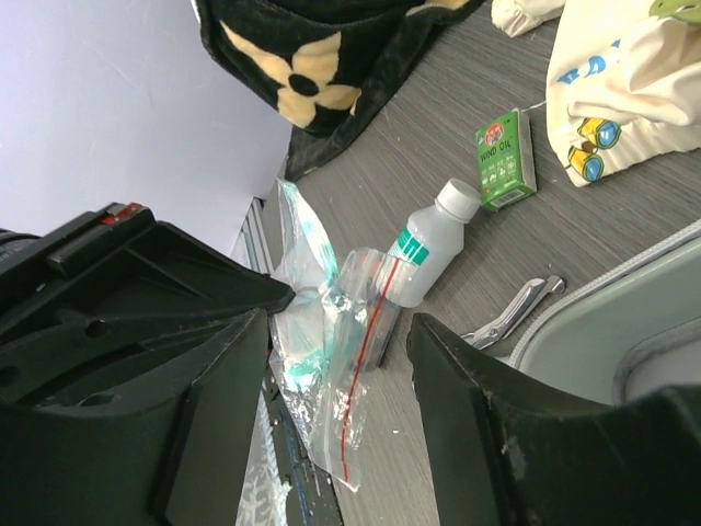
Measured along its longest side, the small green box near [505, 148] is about 61 millimetres.
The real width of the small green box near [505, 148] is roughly 35 millimetres.
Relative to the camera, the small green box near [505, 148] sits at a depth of 285 millimetres.
